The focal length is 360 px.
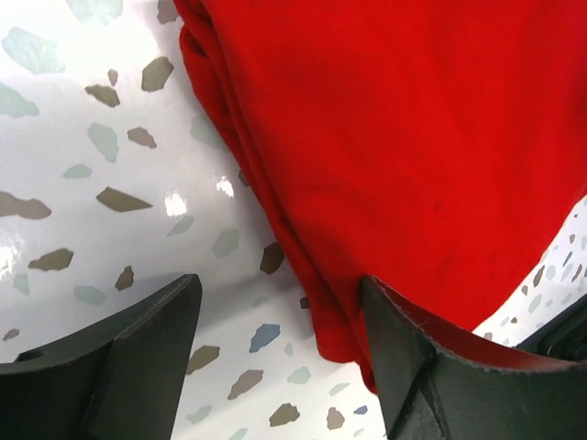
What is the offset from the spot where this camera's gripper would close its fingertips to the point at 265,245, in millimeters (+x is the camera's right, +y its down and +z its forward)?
(-8, -14, 18)

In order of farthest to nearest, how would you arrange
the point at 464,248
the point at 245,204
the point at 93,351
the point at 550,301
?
the point at 550,301 → the point at 464,248 → the point at 245,204 → the point at 93,351

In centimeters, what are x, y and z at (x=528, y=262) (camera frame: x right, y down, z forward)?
(13.3, 2.3, 20.5)

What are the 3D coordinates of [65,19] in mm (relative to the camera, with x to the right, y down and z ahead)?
(-73, -63, 110)

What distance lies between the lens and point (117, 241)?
13.4 cm

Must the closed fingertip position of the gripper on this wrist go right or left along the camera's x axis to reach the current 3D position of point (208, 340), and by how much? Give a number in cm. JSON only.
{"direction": "left", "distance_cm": 3.4}

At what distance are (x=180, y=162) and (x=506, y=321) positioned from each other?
0.294 m

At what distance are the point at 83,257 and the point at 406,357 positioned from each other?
116mm

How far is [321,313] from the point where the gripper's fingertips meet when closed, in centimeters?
3.0

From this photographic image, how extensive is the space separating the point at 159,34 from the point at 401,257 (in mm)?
130

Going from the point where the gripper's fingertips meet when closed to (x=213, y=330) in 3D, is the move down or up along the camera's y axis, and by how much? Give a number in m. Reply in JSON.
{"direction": "down", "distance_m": 0.025}

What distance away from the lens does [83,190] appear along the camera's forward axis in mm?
124

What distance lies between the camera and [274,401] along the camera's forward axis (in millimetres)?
194

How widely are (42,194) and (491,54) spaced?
204mm

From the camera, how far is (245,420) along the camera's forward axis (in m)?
0.188

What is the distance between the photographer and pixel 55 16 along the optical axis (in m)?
0.109

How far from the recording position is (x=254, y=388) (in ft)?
0.608

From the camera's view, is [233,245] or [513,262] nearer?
[233,245]

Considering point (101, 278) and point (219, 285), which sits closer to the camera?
point (101, 278)

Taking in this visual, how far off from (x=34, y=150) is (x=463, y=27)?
0.182 m

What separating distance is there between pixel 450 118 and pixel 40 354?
0.175 metres

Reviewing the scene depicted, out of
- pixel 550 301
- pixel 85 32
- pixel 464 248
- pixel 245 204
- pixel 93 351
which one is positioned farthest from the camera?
pixel 550 301

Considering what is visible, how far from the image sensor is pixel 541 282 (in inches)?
12.32

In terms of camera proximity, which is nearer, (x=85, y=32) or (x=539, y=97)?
(x=85, y=32)

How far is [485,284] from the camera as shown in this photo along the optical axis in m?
0.188

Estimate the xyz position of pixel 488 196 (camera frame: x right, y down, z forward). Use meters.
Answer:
(0.099, -0.014, 0.186)

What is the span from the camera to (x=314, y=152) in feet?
0.420
